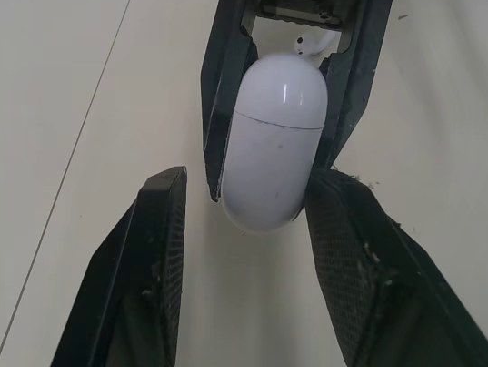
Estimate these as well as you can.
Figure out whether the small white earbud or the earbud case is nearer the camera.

the earbud case

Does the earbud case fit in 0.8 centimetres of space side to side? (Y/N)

N

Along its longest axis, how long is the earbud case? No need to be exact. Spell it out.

four centimetres

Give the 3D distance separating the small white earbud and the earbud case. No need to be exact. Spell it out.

twenty centimetres

